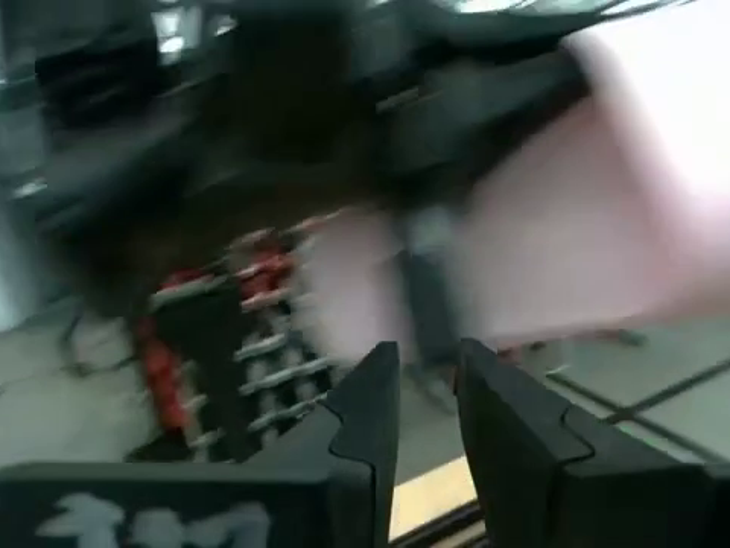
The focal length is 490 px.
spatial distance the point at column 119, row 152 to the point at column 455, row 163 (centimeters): 11
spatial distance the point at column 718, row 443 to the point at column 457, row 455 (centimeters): 101
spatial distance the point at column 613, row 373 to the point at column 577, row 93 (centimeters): 268
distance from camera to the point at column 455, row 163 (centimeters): 15
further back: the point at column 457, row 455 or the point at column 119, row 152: point at column 457, row 455
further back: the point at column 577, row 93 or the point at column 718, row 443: point at column 718, row 443
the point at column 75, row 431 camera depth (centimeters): 285
